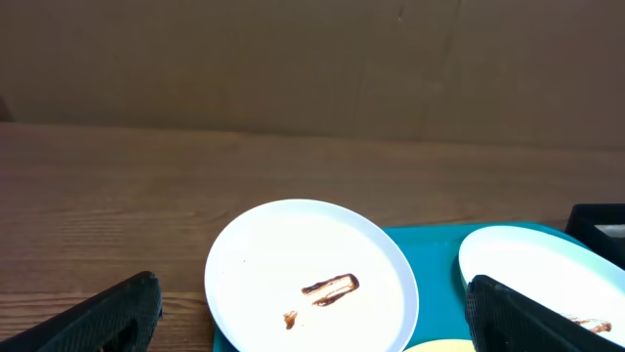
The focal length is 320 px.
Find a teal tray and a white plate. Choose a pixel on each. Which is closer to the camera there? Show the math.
Teal tray: pixel (428, 243), depth ≈ 36.2 cm
White plate: pixel (298, 242), depth ≈ 32.1 cm
Comparison: 32.1 < 36.2
Answer: white plate
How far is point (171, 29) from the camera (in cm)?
51.2
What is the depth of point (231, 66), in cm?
54.9
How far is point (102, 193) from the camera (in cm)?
39.5
